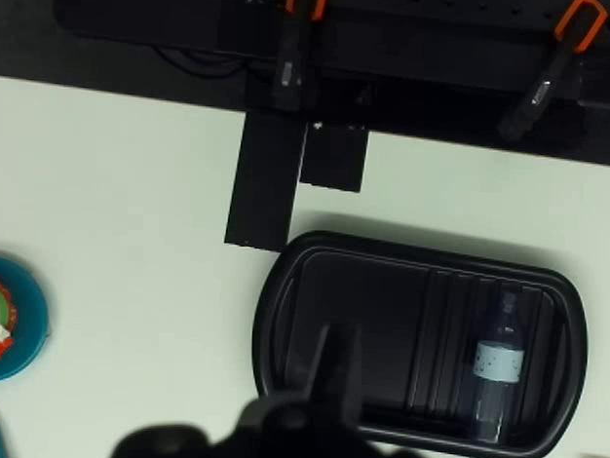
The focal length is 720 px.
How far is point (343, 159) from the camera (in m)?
0.58
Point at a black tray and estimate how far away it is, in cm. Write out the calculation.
Position in the image: (405, 290)
Edge pixels: (255, 319), (583, 376)
Apparent size = sqrt((583 - 255)^2 + (376 - 319)^2) = 333 px
True size ≈ 25.9 cm
Depth = focal length * true size / apparent size = 720 * 25.9 / 333 = 56.0 cm
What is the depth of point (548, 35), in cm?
56.7
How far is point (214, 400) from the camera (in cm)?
58.6
